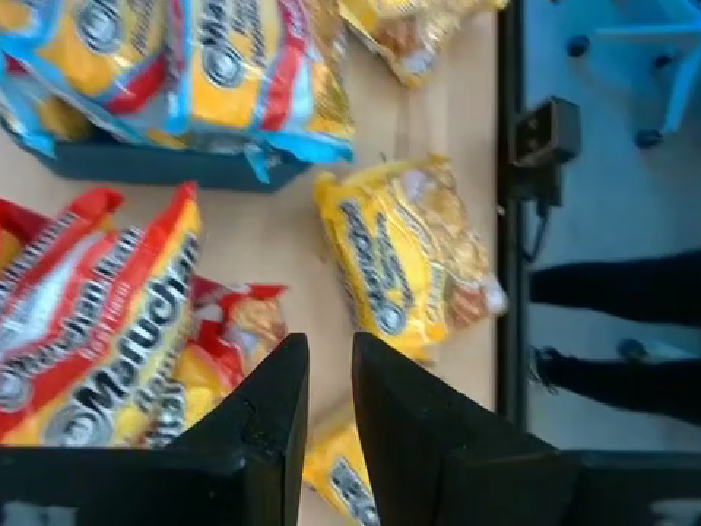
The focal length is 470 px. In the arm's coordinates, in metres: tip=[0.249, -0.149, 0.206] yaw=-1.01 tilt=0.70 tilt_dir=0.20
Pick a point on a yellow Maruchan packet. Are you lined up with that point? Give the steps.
Yellow Maruchan packet: at (422, 290)
Going straight down, the gripper lands at: (207, 391)
Gap right in the image: about 0.138 m
Gap up in the image: about 0.067 m
Image right, in the arm's axes = (cos(yaw), sin(yaw)) = (cos(-1.01), sin(-1.01)) = (0.532, -0.847)
Image up, in the arm's axes = (-sin(yaw), cos(yaw)) = (0.847, 0.532)
Move = gap right * image right + gap up * image up = 0.138 * (0.532, -0.847) + 0.067 * (0.847, 0.532) = (0.130, -0.081) m
Target = tip + move = (0.249, -0.149) + (0.130, -0.081) = (0.379, -0.230) m
Length of the move = sqrt(0.130^2 + (-0.081)^2) = 0.153 m
Lined up (within 0.02 m)? 0.153 >= 0.02, so no
